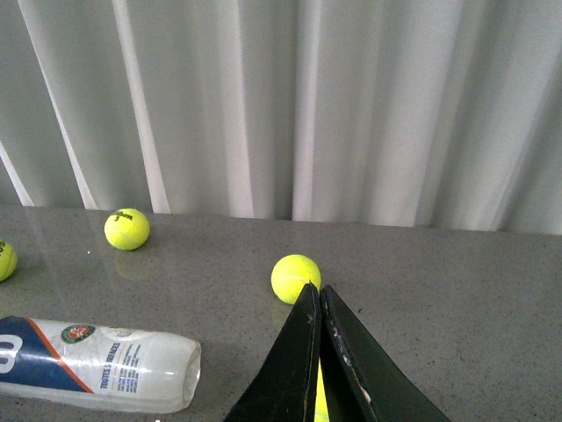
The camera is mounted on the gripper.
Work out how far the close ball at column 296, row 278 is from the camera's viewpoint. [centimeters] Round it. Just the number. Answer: 45
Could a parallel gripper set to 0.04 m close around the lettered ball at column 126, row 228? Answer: nope
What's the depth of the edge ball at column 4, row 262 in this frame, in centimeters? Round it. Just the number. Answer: 51
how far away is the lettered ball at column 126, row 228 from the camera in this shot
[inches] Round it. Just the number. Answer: 22
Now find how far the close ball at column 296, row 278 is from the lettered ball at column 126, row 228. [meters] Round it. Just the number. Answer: 0.29
